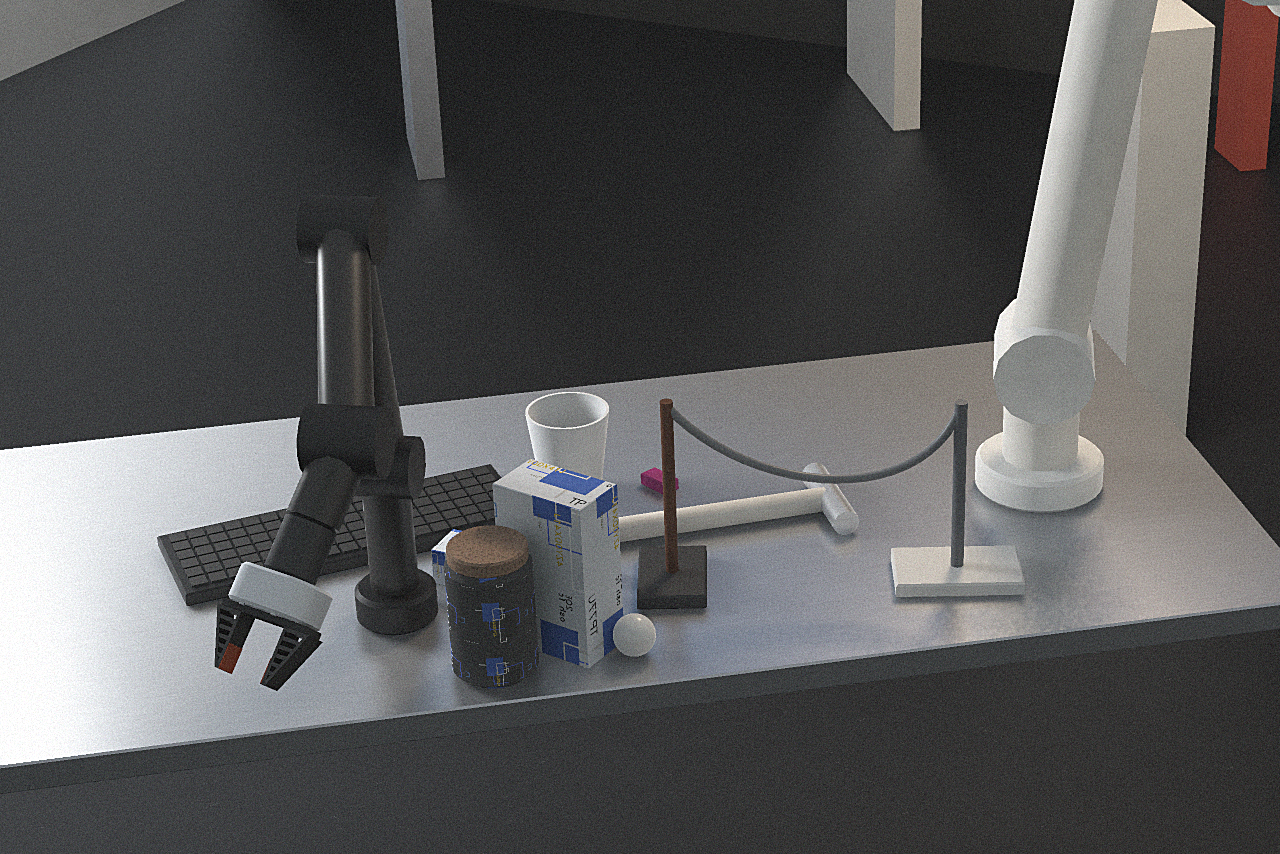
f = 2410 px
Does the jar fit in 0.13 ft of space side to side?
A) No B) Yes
A
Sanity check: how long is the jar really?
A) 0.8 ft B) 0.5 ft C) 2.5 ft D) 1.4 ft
B
